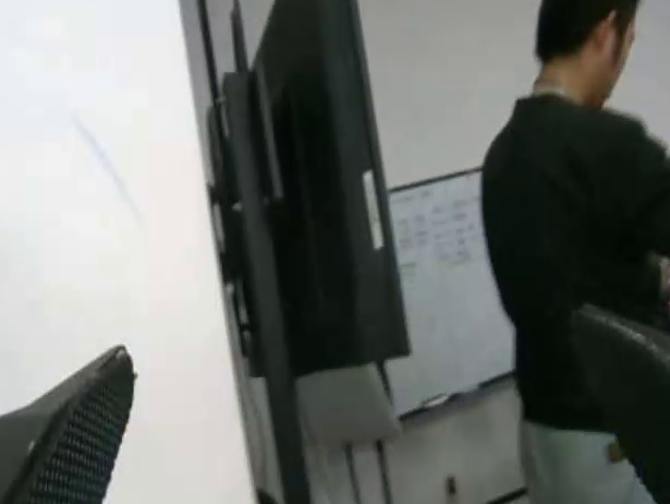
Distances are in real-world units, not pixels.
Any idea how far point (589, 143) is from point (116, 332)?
About 923 mm apart.

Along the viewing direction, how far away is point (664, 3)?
3296 mm.

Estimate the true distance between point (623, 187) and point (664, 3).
I'd say 2790 mm.

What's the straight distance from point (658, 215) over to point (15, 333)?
I get 1090 mm.

